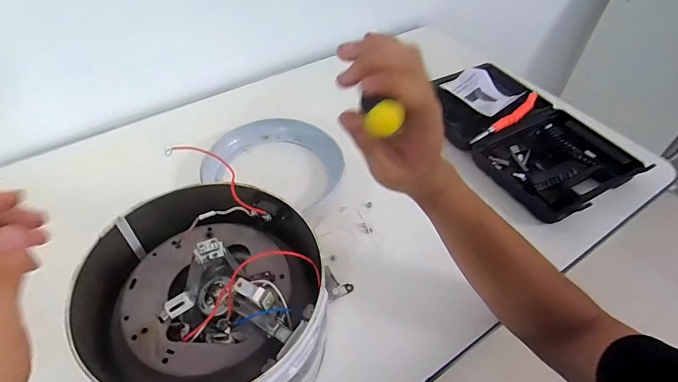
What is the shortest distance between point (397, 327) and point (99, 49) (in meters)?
0.927

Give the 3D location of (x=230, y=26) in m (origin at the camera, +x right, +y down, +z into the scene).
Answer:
(-0.269, -0.409, 1.001)

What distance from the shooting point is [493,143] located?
0.641 meters

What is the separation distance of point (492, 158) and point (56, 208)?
646mm

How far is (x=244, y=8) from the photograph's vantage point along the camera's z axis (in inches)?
39.26

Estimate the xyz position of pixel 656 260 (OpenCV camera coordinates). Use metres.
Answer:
(1.059, 0.231, 1.341)

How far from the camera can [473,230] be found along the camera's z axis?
375 millimetres

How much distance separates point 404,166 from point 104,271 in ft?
1.020

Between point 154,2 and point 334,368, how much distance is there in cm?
89.1

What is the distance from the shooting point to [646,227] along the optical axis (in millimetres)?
1328

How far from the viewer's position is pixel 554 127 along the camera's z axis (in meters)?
0.660

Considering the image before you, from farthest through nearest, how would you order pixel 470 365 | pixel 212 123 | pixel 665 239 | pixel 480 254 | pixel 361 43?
1. pixel 665 239
2. pixel 470 365
3. pixel 212 123
4. pixel 480 254
5. pixel 361 43

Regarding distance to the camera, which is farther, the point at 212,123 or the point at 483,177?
the point at 212,123

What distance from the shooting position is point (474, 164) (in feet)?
2.074

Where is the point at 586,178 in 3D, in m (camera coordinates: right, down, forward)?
(0.372, -0.018, 0.603)

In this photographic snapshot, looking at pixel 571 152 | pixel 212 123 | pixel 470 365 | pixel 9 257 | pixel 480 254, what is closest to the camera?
pixel 9 257

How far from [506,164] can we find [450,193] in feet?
0.978

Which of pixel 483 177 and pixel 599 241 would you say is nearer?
pixel 483 177

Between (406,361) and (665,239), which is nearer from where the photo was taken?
(406,361)

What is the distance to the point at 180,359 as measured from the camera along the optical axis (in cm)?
32.7

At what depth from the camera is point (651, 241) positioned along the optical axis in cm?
132.4

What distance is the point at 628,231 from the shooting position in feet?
4.495

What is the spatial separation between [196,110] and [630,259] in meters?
1.469
